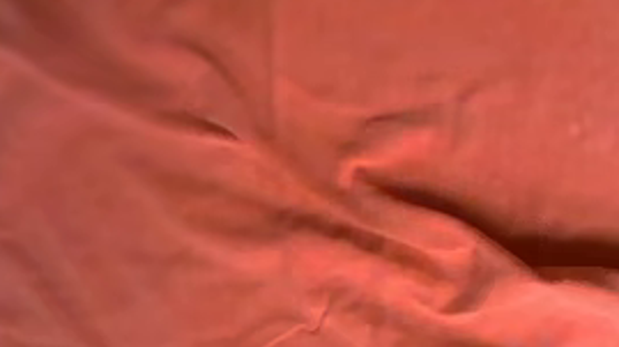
Input: From this vantage point, how far off is the spot at (187, 336)? Roughly is fine.
Output: 34 centimetres.
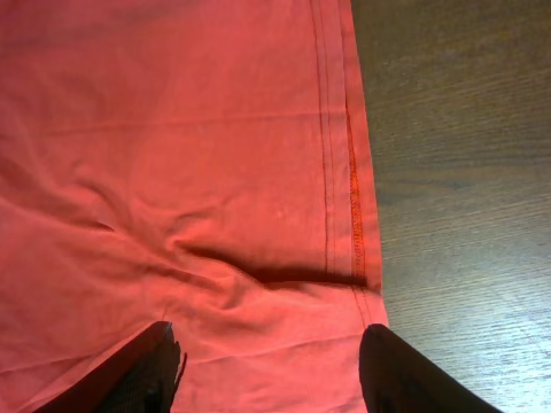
Input: From this vantage point, how far off is the spot at (189, 257)? Roughly is fine.
Output: 29 centimetres.
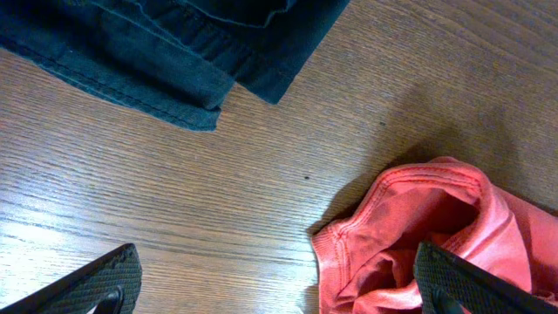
Input: From this vantage point, how far off is the navy hem @ (174, 52)? Roughly is fine.
Output: 10 centimetres.
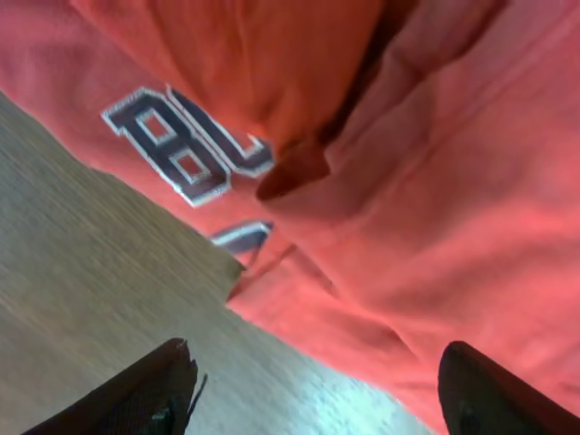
Input: From this vantage point, how far off is the spot at (514, 186)? Roughly is fine.
Output: 11 centimetres.
